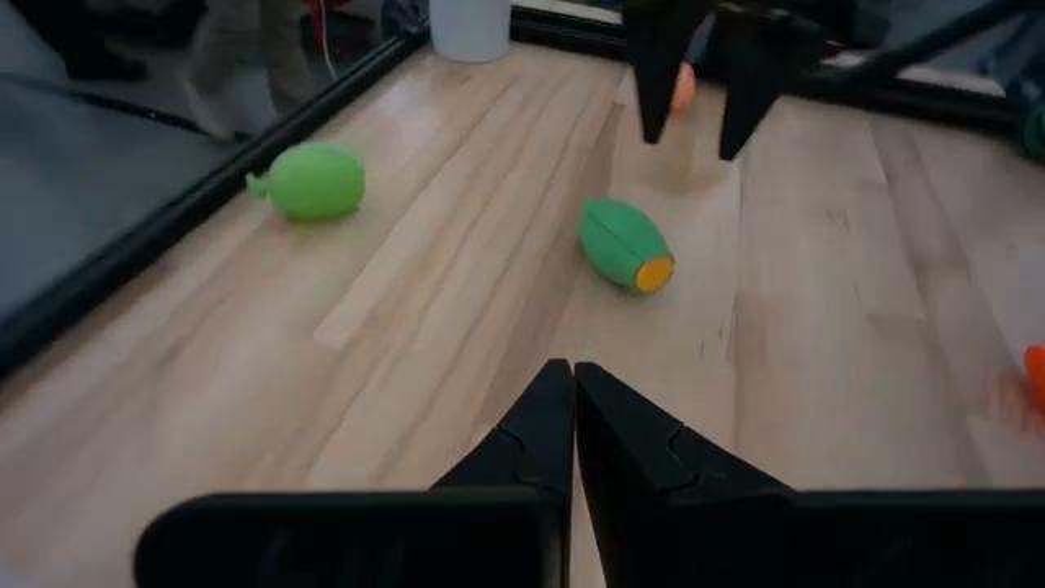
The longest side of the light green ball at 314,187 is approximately 8.5 centimetres.
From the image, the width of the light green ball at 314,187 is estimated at 5.6 centimetres.
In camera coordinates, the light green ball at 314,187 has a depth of 38.0 centimetres.
